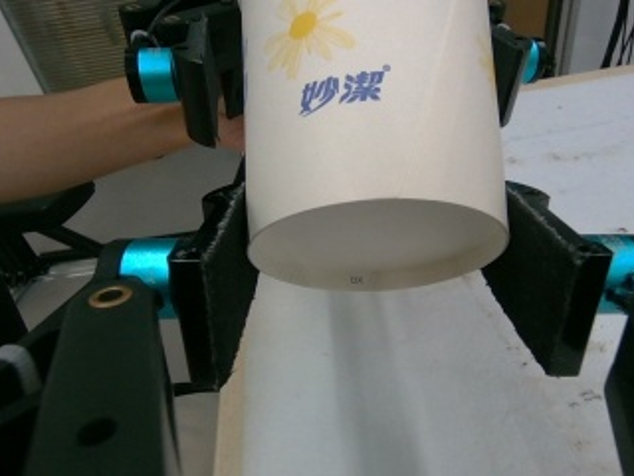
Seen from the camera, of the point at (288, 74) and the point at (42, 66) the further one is the point at (42, 66).
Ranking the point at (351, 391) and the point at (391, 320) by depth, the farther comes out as the point at (391, 320).
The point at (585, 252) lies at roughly 73 mm from the camera.
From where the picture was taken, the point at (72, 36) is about 2186 mm away.
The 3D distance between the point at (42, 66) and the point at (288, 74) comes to 2688 mm.
